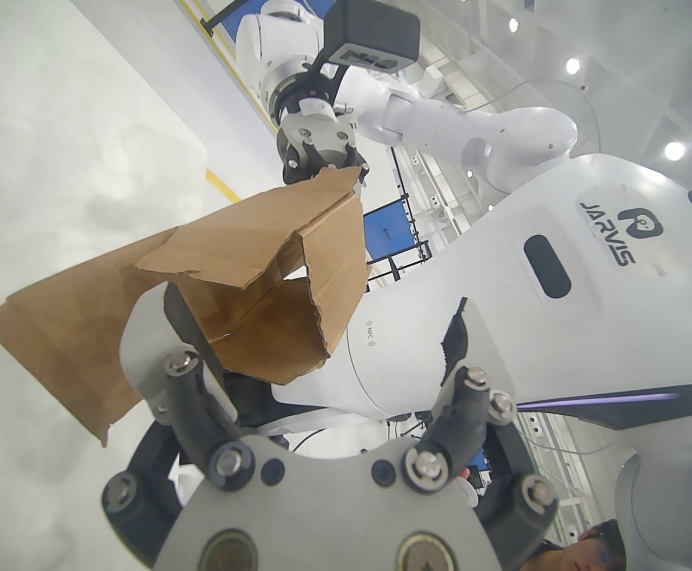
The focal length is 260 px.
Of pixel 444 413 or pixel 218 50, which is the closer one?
pixel 444 413

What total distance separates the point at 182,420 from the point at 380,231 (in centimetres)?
428.3

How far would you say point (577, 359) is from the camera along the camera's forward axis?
0.704ft

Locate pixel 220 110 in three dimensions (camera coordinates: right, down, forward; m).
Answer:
(-0.856, -1.390, 1.939)

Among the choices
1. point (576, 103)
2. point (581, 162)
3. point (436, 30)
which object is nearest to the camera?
point (581, 162)

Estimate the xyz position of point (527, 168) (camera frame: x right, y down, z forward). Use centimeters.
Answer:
(29.1, -17.9, 36.7)

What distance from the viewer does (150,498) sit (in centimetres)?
6.1

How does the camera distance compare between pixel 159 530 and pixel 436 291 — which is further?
pixel 436 291

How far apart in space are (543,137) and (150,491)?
51.1cm

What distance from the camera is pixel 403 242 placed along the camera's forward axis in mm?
4228

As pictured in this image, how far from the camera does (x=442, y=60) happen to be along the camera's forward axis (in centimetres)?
488.9

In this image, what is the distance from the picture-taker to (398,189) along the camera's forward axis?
3.709 metres

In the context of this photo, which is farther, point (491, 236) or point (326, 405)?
point (326, 405)

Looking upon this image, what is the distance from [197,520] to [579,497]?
6056mm

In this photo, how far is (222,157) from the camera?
1.778 m

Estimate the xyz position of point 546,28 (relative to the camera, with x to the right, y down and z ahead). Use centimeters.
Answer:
(309.6, -375.8, 323.1)

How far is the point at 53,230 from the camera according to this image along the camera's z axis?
0.249 meters

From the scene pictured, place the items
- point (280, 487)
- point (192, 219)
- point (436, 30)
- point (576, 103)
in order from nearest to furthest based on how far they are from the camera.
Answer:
1. point (280, 487)
2. point (192, 219)
3. point (576, 103)
4. point (436, 30)

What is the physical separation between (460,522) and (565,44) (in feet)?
18.511

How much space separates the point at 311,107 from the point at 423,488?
0.293 metres

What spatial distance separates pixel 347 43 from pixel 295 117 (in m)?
0.093

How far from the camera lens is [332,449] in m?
1.786

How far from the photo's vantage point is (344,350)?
1.312ft
